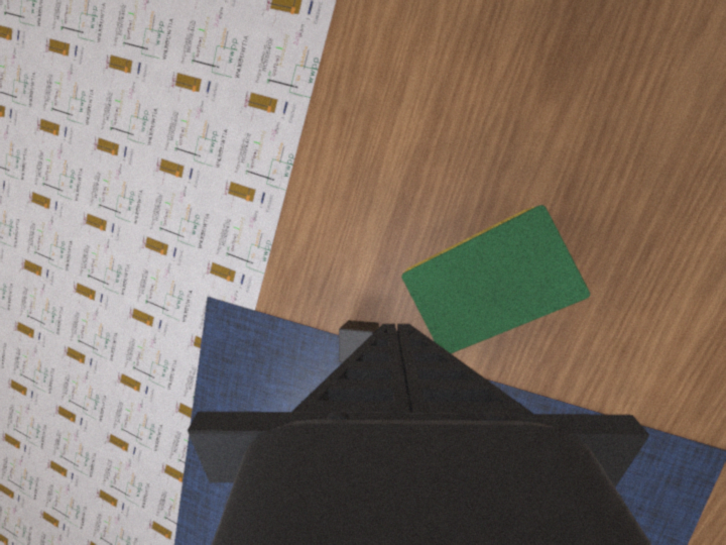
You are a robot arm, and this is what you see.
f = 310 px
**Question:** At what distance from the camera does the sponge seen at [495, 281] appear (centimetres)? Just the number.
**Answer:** 21.0

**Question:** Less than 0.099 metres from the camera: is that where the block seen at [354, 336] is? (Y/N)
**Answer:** N

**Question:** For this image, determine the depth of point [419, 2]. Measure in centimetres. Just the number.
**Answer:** 23.7

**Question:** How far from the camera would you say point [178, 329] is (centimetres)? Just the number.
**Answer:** 111.2

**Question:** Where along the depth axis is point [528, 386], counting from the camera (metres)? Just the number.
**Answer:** 0.250

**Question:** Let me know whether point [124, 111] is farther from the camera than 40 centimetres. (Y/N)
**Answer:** Y

